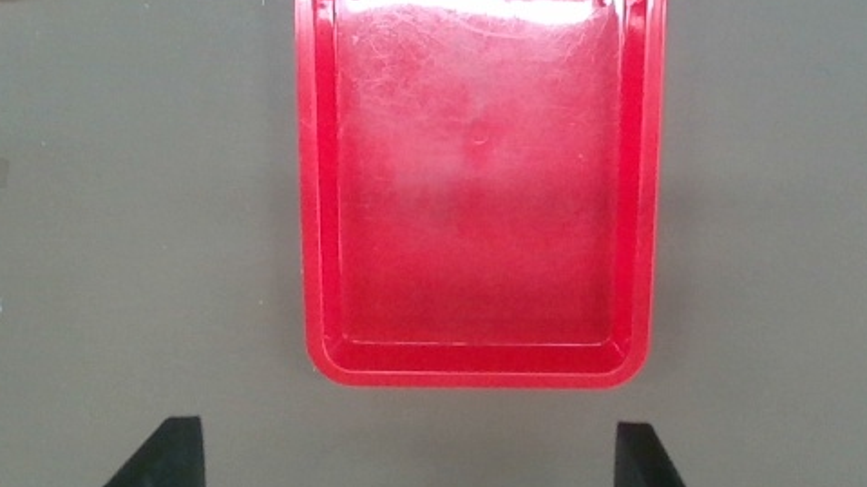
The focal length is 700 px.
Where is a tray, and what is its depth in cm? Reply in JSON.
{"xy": [480, 80], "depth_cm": 53.3}
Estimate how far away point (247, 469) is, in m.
0.593
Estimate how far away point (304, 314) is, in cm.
53.9
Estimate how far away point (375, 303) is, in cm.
56.5
